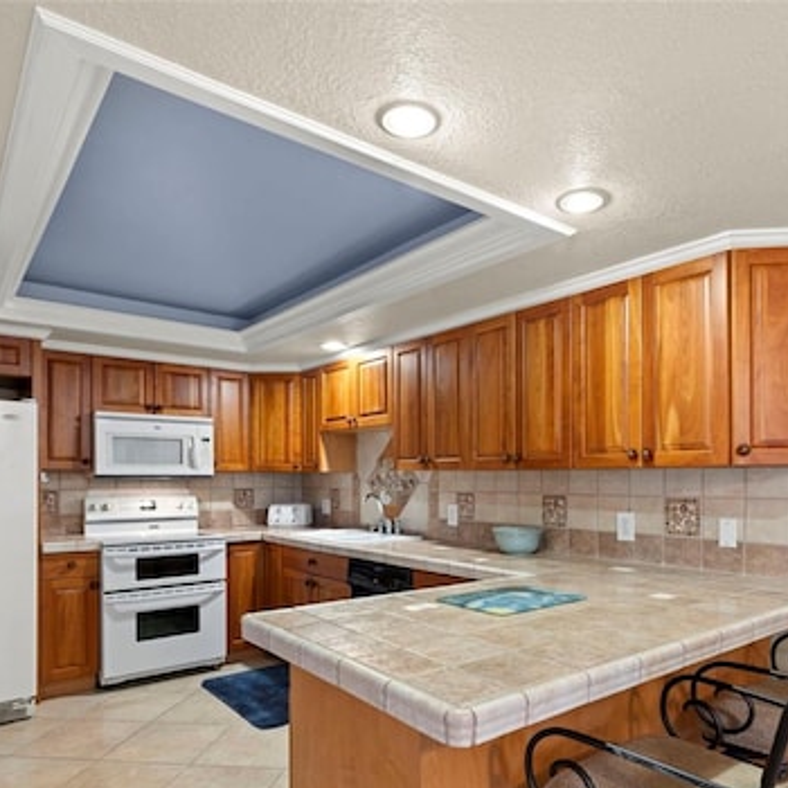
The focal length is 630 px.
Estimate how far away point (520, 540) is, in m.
3.248
